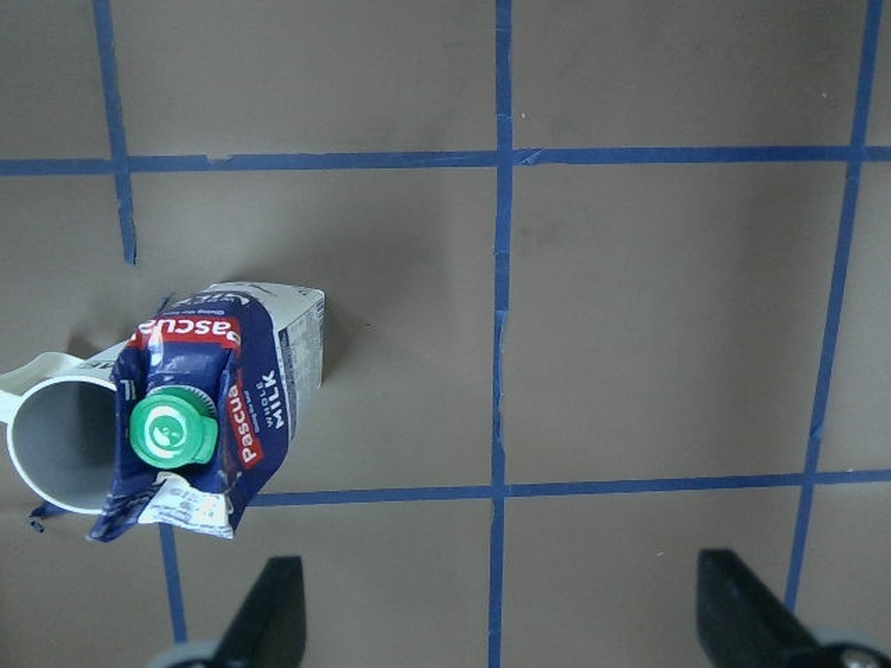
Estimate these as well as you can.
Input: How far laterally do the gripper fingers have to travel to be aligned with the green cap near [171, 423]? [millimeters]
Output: From here, 122 mm to the left.
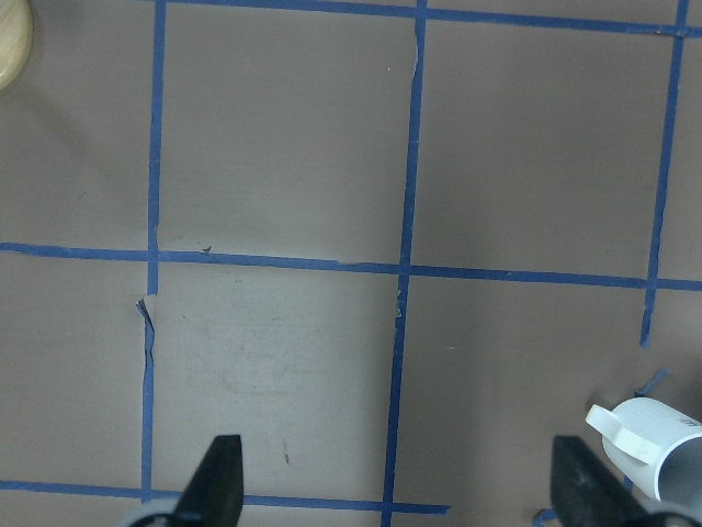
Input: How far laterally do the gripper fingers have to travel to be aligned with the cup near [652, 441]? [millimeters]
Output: From here, 236 mm to the right.
